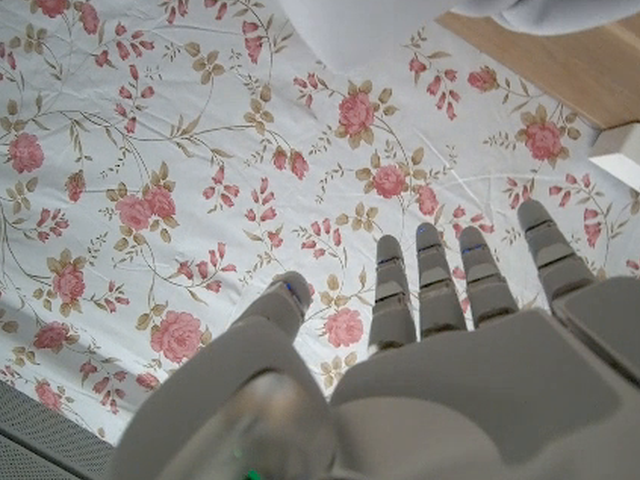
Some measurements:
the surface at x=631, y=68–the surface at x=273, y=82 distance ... 47.0 cm
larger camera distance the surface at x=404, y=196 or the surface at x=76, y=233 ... the surface at x=76, y=233
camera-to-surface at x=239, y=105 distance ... 55.9 cm
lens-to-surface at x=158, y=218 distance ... 59.9 cm
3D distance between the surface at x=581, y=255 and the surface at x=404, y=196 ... 29.8 cm
